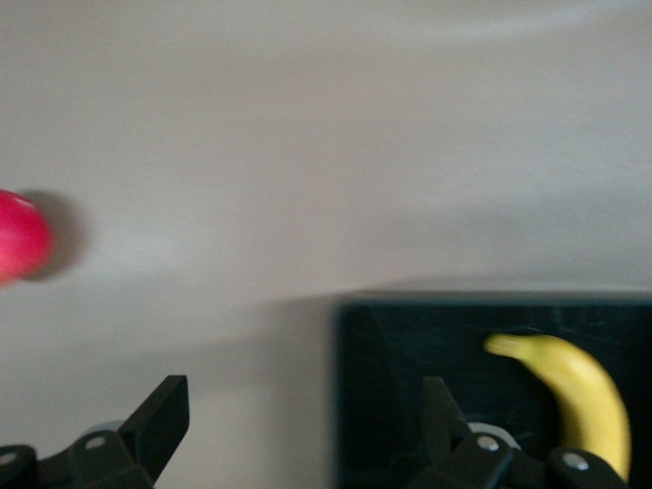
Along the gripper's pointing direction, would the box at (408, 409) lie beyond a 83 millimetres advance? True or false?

true

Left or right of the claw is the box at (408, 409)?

right

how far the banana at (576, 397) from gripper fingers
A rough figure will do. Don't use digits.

two hundred fifty-three millimetres

